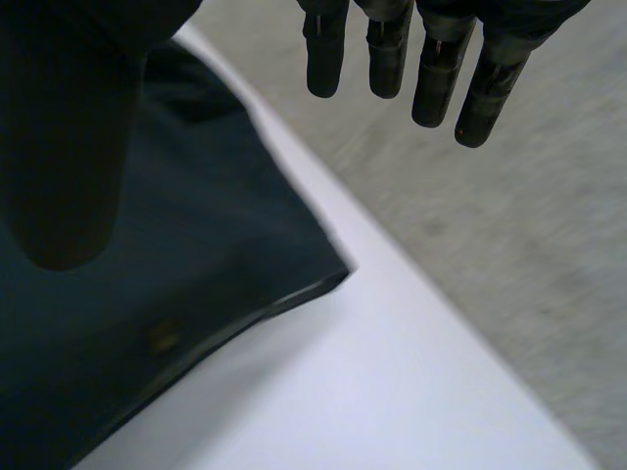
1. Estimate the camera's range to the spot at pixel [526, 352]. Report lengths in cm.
59.6
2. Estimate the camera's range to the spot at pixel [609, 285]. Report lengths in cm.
53.1
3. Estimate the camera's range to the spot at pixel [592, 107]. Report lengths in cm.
51.1
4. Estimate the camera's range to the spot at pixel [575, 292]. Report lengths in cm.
55.3
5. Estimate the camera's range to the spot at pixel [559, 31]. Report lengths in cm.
51.6
